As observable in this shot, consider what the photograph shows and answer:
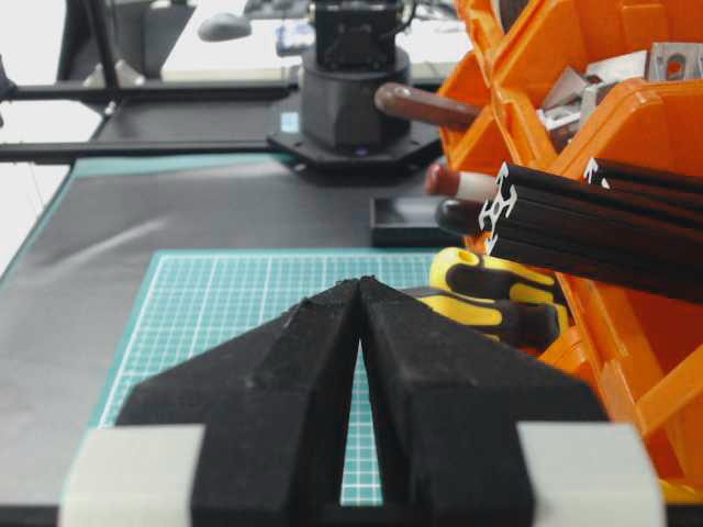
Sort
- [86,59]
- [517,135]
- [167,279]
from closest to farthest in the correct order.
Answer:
[517,135] → [167,279] → [86,59]

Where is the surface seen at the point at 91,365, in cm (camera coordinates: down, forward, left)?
(6.8, 53.2, 19.0)

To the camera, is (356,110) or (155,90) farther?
(155,90)

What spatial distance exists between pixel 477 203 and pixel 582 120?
0.386ft

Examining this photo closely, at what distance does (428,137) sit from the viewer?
804 millimetres

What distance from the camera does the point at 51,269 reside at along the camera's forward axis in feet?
2.059

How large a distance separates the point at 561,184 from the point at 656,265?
1.31 inches

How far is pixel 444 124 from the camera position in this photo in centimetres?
49.3

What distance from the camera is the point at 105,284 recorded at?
609 mm

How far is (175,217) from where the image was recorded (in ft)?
2.270

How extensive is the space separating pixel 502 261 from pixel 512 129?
0.195 feet

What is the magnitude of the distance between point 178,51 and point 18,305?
662 millimetres

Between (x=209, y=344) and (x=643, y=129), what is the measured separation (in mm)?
391

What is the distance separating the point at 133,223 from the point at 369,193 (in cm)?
23.4

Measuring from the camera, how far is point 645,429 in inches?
6.26

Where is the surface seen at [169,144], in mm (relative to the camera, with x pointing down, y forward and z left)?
(-147, 810, 201)

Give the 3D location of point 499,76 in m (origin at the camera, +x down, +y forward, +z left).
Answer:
(-0.092, 0.333, -0.071)

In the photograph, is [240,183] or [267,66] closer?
[240,183]

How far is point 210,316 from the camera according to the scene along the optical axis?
0.567m

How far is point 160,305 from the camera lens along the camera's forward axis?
58.0cm

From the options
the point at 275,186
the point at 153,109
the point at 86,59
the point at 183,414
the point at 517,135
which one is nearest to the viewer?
the point at 183,414

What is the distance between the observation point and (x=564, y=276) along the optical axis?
0.213 meters

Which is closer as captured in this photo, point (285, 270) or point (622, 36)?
point (622, 36)
